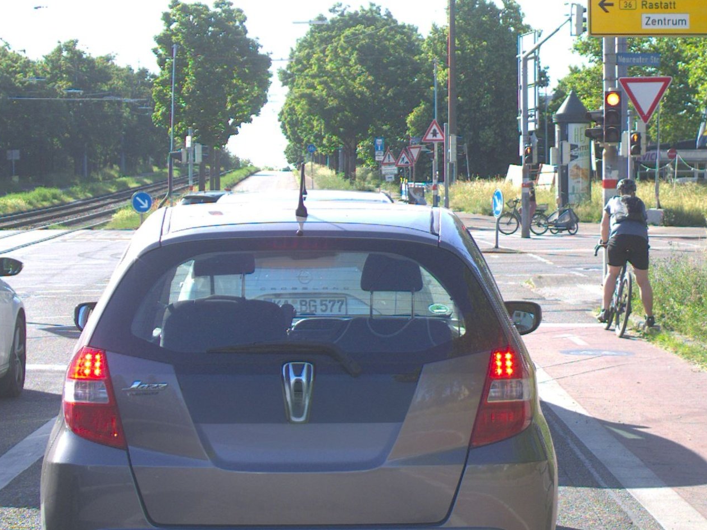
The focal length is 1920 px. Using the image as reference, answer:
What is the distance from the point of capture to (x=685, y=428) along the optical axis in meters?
13.1

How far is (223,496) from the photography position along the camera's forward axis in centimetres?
585

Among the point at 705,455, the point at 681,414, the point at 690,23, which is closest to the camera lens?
the point at 705,455

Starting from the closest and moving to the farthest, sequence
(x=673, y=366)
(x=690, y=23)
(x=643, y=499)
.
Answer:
(x=643, y=499), (x=673, y=366), (x=690, y=23)

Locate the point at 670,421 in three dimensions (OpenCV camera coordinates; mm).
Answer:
(2222, 1089, 13469)

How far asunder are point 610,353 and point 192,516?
13175 mm

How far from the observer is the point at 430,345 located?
24.0 feet

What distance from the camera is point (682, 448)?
1193 cm

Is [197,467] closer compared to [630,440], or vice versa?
[197,467]

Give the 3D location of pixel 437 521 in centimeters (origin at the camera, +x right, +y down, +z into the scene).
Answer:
(25, 77, 584)

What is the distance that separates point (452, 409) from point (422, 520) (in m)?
0.35

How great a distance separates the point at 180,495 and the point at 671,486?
5.11 metres

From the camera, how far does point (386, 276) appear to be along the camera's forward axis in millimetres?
7399

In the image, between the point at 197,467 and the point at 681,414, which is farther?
the point at 681,414

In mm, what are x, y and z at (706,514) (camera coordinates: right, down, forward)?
(1744, 1226, 9511)

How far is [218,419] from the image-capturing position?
223 inches

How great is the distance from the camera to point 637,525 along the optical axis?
30.1 ft

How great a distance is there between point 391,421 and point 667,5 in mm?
25021

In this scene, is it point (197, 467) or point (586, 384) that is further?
point (586, 384)

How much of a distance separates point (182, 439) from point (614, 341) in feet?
47.4

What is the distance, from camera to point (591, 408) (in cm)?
1415

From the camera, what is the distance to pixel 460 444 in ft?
19.3

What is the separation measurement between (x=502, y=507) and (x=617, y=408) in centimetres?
845
